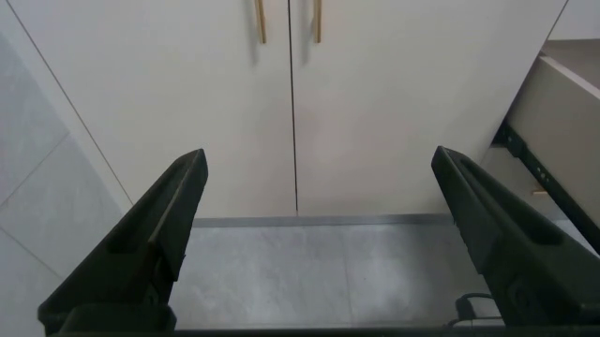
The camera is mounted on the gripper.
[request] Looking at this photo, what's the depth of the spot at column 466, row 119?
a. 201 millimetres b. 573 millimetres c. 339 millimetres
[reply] b
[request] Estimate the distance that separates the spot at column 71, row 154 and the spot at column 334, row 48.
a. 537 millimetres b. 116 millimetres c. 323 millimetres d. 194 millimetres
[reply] a
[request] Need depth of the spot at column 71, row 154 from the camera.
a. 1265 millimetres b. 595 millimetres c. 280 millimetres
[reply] b
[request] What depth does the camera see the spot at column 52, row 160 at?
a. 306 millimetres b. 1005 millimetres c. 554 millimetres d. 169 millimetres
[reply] c
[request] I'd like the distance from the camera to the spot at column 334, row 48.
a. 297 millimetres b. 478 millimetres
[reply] b
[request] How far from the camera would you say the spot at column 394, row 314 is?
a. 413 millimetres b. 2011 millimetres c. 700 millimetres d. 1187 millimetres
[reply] c
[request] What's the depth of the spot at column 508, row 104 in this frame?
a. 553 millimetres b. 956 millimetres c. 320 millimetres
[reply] a
